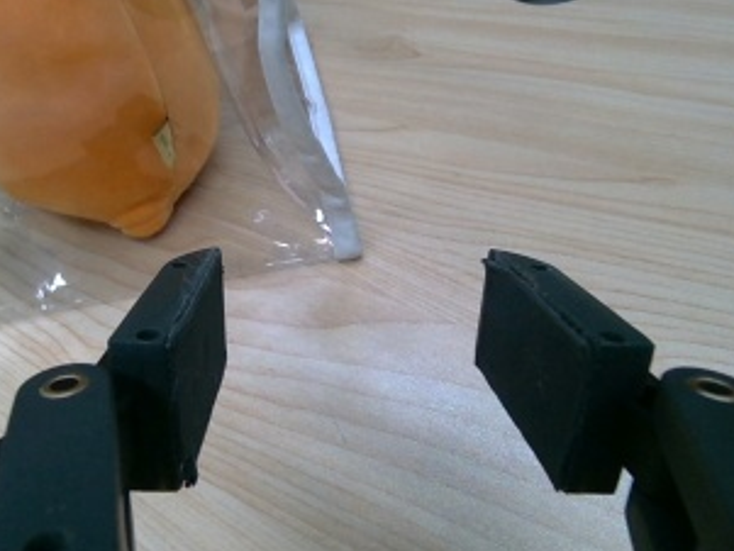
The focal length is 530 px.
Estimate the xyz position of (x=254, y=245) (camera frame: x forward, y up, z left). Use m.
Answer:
(0.223, 0.013, 0.048)

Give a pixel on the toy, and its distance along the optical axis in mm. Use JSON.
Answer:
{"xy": [67, 96], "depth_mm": 170}

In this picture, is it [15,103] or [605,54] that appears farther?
[605,54]

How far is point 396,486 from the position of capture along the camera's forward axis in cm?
15.9

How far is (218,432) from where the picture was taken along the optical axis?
17.3 centimetres

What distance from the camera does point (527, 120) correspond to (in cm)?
25.4

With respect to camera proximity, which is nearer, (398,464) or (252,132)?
(398,464)

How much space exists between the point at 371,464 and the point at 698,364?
0.105m

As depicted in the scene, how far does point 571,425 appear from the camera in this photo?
8.0 centimetres

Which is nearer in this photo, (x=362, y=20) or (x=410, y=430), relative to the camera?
(x=410, y=430)

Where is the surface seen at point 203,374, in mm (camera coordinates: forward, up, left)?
(87, -17, 28)

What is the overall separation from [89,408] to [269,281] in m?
0.151

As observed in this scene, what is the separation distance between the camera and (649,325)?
0.184m

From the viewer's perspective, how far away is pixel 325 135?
10.24 inches

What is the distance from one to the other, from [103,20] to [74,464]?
0.528 feet

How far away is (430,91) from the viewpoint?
0.276 metres

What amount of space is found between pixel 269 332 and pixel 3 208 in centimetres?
17.4

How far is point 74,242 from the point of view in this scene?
236 mm
